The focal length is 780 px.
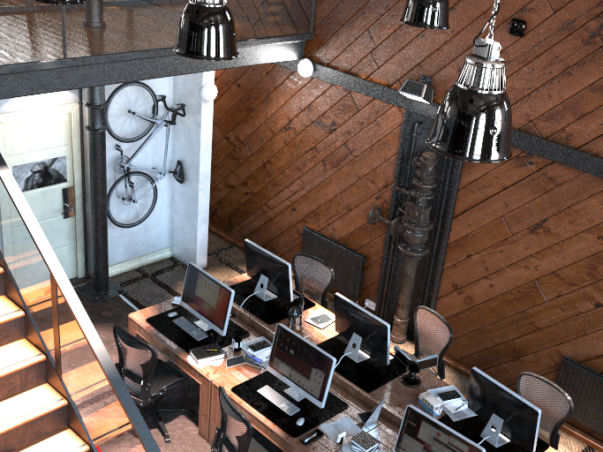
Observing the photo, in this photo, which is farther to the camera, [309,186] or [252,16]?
[309,186]

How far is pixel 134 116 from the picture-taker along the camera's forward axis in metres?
9.21

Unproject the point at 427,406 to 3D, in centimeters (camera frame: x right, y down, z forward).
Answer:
(113, 161, 691)

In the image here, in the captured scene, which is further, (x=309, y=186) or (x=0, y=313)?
(x=309, y=186)

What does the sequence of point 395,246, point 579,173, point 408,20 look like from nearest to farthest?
point 408,20 → point 579,173 → point 395,246

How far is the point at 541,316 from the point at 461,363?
127 cm

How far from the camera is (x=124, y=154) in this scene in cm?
960

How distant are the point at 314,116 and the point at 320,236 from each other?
148 centimetres

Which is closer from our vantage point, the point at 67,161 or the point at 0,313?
the point at 0,313

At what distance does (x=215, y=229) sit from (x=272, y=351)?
180 inches

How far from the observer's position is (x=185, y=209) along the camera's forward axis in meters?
10.2

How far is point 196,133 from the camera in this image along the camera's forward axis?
966 centimetres

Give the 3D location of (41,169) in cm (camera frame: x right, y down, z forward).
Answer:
(-294, -63, 905)

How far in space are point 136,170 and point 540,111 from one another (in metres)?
4.98

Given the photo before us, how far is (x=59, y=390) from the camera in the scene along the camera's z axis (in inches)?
214

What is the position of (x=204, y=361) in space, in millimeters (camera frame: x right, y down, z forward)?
(-899, 1260, 7307)

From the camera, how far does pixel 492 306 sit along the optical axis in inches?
328

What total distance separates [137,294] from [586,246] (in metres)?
5.34

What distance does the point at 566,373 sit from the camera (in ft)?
25.5

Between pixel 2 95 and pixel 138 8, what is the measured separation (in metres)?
1.49

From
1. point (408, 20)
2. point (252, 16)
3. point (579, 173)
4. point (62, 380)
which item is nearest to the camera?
point (62, 380)

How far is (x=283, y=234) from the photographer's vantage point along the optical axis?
10.4 meters

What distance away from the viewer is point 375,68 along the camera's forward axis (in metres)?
8.66
